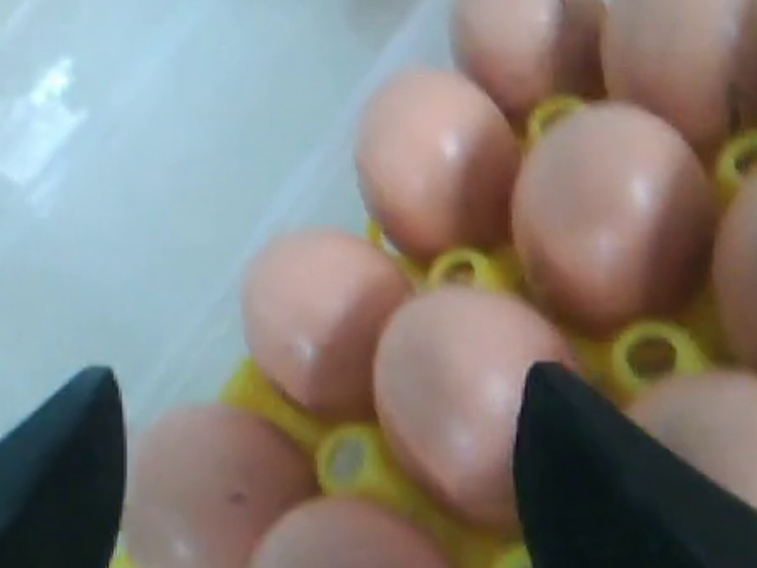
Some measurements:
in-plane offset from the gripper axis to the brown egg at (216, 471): Left by 0.02 m / down by 0.04 m.
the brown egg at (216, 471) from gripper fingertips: 0.07 m.
